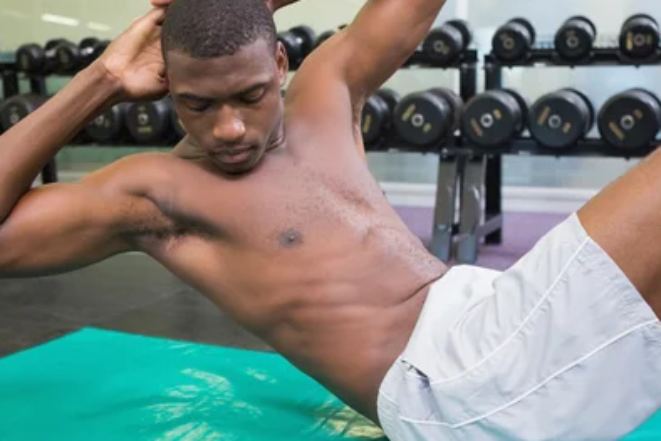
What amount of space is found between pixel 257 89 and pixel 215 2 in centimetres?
15

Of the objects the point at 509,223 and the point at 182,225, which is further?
the point at 509,223

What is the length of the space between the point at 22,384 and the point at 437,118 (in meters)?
2.60

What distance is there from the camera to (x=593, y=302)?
1.09 meters

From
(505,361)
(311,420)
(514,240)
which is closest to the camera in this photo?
(505,361)

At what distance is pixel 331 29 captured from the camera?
233 inches

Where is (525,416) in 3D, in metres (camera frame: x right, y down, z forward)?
(0.29, 0.29, 1.17)

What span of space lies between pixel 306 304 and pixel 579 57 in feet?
10.9

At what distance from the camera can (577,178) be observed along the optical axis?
5.68 metres

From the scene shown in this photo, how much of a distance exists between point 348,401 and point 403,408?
6.8 inches

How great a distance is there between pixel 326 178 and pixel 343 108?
197mm

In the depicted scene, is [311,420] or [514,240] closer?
[311,420]

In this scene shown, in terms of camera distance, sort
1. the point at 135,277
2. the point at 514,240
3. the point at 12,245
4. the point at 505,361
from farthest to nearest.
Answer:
the point at 514,240
the point at 135,277
the point at 12,245
the point at 505,361

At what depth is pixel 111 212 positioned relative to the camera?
1383mm

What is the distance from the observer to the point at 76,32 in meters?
6.89

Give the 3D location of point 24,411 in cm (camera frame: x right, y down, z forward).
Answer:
(-66, 41, 170)

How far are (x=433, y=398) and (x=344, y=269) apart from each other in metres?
0.26

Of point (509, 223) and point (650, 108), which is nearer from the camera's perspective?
point (650, 108)

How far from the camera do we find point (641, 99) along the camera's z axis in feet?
12.5

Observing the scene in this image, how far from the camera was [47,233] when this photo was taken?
1.38 m

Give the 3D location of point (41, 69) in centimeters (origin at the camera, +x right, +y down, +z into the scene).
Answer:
(-203, -106, 556)

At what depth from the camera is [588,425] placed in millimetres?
1160

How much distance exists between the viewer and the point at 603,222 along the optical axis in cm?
110
